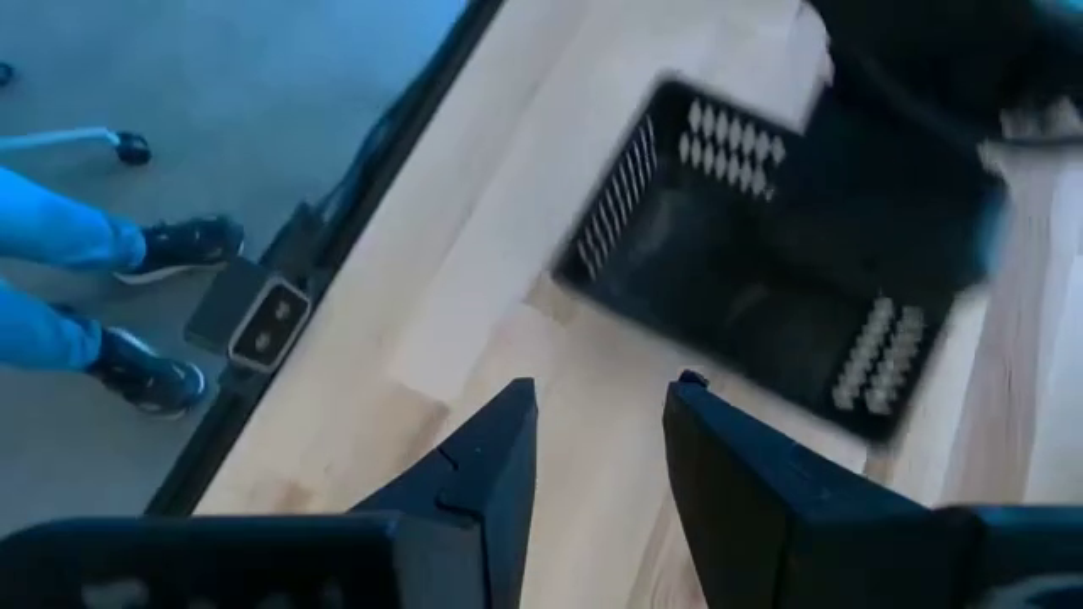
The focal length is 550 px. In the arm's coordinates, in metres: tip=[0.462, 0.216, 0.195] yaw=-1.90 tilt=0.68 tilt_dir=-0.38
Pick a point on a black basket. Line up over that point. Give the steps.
Black basket: at (694, 252)
Going straight down, the gripper lands at: (555, 453)
Error right in the picture ≈ 0.083 m
Error up in the picture ≈ 0.116 m
Picture right, in the arm's axes = (cos(yaw), sin(yaw)) = (cos(-1.90), sin(-1.90)) = (-0.323, -0.946)
Picture up, in the arm's axes = (-sin(yaw), cos(yaw)) = (0.946, -0.323)
Move = error right · picture right + error up · picture up = 0.083 · (-0.323, -0.946) + 0.116 · (0.946, -0.323) = (0.083, -0.116) m
New position = tip + move = (0.462, 0.216) + (0.083, -0.116) = (0.545, 0.100) m
Distance to move = √(0.083² + (-0.116)²) = 0.143 m
Lined up before the move (within 0.02 m)? 0.143 ≥ 0.02, so no
